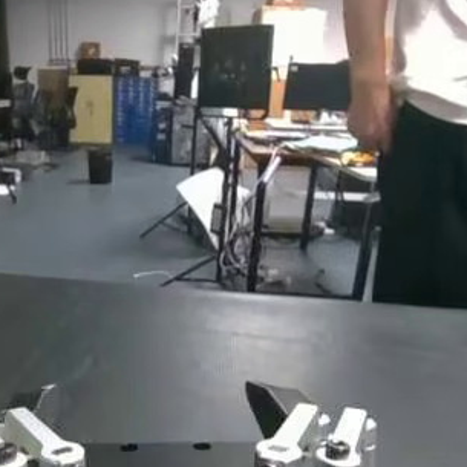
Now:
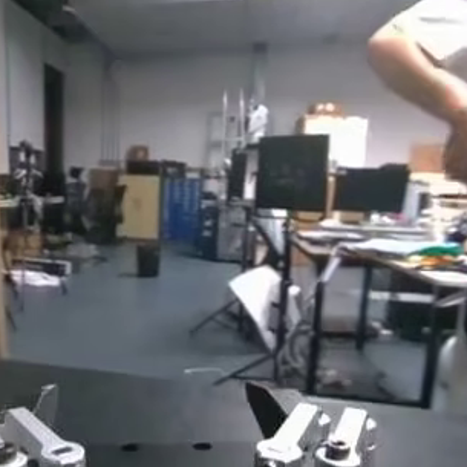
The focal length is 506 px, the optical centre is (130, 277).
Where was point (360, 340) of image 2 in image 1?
[304, 240]
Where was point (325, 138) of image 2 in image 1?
[269, 29]
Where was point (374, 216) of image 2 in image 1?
[323, 115]
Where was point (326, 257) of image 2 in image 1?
[268, 157]
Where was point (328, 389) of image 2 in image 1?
[269, 288]
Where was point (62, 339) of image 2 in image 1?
[10, 248]
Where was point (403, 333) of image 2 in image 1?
[347, 231]
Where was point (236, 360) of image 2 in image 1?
[182, 263]
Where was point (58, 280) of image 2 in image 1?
[7, 189]
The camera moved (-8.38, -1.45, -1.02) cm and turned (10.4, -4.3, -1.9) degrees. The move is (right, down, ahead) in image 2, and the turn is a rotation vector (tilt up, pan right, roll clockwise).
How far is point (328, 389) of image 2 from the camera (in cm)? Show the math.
Match in image 1: (269, 288)
Lens distortion: small
Without the rotation = (269, 288) rotated by (-10.4, 4.3, 1.9) degrees = (312, 388)
Parallax in x = 312 - 328 = -16 px
Pixels from centre = 312 - 130 = 182 px
Depth = (focal length * move right - pixels from centre * move ahead) / parallax = (506 * (-8.38) - 182 * (-1.02)) / (-16) = (-4240.28 - (-185.64)) / (-16) = -4054.64 / (-16) = 253.4 cm
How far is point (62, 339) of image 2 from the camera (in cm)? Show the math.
Match in image 1: (10, 248)
Lens distortion: small
Without the rotation = (10, 248) rotated by (-10.4, 4.3, 1.9) degrees = (49, 337)
Parallax in x = 49 - 62 = -13 px
Pixels from centre = 49 - 130 = -81 px
Depth = (focal length * move right - pixels from centre * move ahead) / parallax = (506 * (-8.38) - (-81) * (-1.02)) / (-13) = (-4240.28 - 82.62) / (-13) = -4322.9 / (-13) = 332.5 cm
